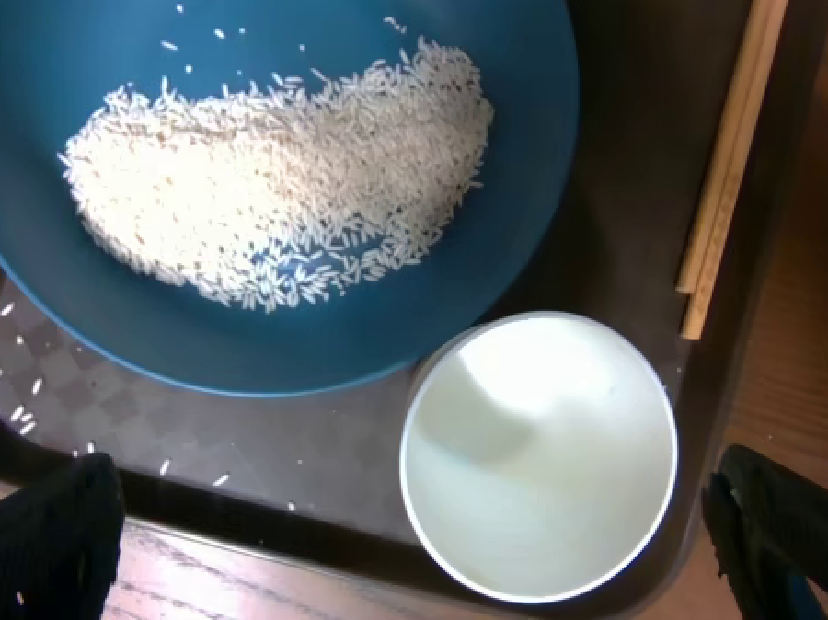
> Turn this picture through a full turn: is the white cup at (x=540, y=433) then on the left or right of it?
right
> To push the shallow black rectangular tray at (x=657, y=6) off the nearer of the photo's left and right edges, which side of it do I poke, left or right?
left
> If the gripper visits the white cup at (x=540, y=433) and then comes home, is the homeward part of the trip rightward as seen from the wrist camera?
no
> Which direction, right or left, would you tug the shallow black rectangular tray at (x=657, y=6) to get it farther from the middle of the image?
right
